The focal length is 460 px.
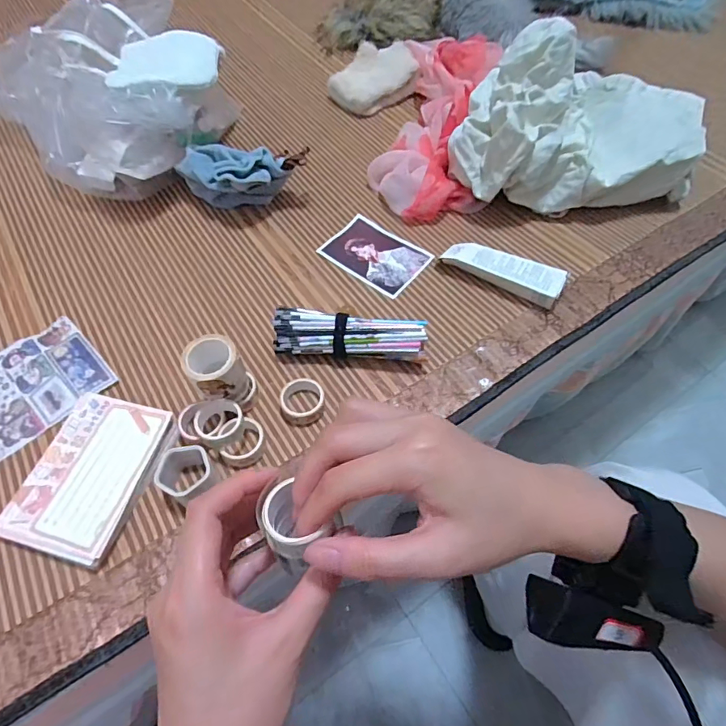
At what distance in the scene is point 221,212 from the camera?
53.9cm

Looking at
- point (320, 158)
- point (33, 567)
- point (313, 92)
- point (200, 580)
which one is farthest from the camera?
point (313, 92)

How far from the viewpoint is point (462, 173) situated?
516 mm

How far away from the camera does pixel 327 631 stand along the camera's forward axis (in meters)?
0.71

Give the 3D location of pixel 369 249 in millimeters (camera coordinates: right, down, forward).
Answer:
(8, -125, 504)

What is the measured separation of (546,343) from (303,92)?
20.87 inches

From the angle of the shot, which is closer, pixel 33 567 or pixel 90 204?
pixel 33 567

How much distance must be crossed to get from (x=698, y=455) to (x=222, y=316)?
0.92 meters

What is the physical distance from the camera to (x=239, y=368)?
1.193 ft

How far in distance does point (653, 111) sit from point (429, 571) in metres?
0.61

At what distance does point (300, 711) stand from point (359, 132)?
82.0 cm

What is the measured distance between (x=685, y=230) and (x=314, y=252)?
16.73 inches

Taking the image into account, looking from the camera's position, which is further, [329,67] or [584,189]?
[329,67]

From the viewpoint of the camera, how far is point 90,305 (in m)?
0.47

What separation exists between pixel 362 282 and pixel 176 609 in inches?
13.59

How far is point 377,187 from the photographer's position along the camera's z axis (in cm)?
55.9

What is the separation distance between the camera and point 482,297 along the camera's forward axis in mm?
465

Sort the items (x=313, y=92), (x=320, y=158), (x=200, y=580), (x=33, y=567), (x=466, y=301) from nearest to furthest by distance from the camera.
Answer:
(x=200, y=580) < (x=33, y=567) < (x=466, y=301) < (x=320, y=158) < (x=313, y=92)

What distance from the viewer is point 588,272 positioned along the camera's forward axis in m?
0.48

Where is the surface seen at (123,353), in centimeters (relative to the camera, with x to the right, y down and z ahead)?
(-22.3, -0.9, 43.2)

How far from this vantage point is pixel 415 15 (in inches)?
28.93

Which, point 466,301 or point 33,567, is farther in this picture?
point 466,301

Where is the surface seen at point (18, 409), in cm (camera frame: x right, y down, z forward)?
(-29.9, 4.0, 40.4)
